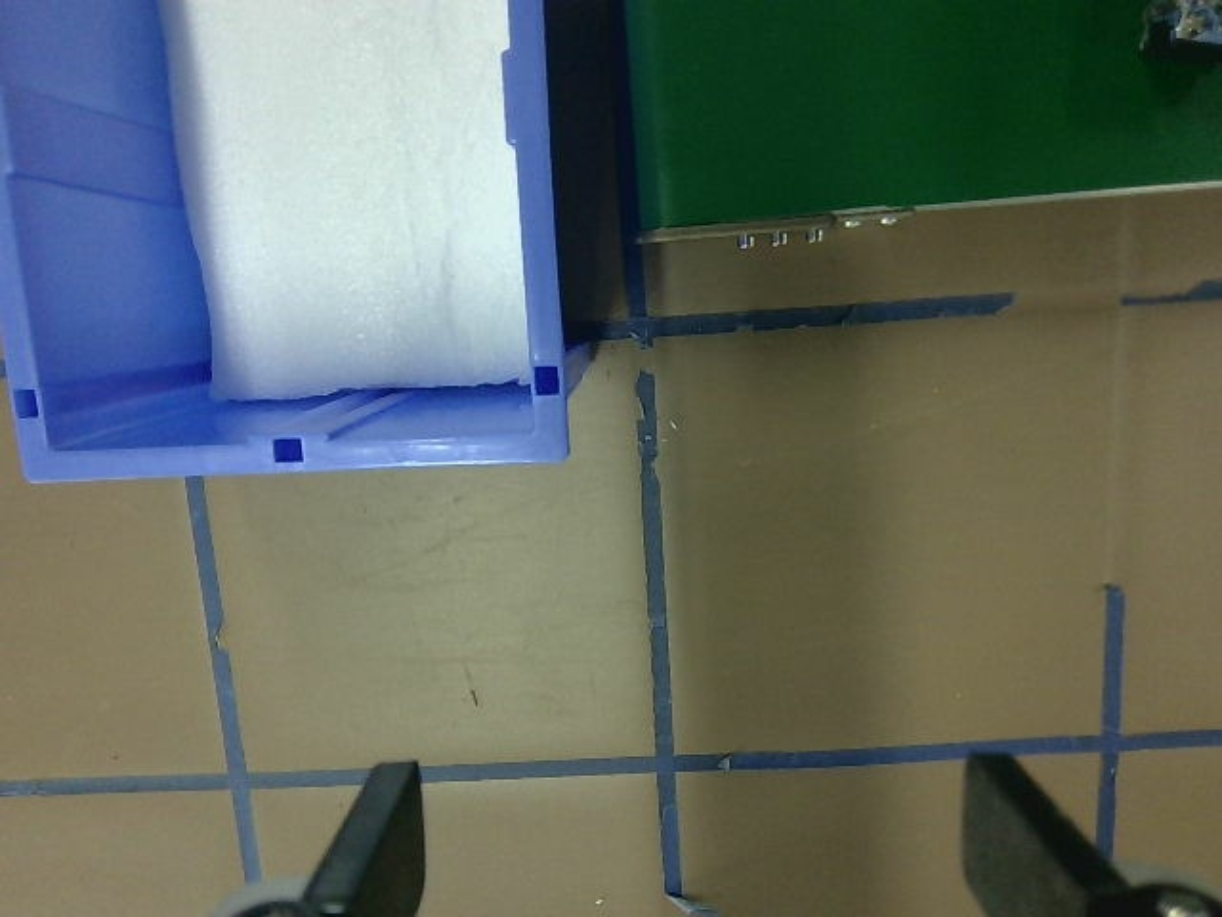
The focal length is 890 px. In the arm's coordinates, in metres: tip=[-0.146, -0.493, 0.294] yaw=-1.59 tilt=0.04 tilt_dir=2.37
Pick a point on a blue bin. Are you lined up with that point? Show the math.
Blue bin: at (104, 310)
Spot straight below the gripper: (659, 490)
Error right in the image ~ -0.223 m
Error up in the image ~ 0.095 m
Image right, in the arm's axes = (cos(yaw), sin(yaw)) = (cos(-1.59), sin(-1.59)) = (-0.019, -1.000)
Image up, in the arm's axes = (-sin(yaw), cos(yaw)) = (1.000, -0.019)
Move = error right * image right + error up * image up = -0.223 * (-0.019, -1.000) + 0.095 * (1.000, -0.019) = (0.099, 0.221) m
Target = tip + move = (-0.146, -0.493) + (0.099, 0.221) = (-0.047, -0.272) m
Distance to move = sqrt(0.099**2 + 0.221**2) = 0.242 m
Lined up (within 0.02 m)? 0.242 >= 0.02, so no
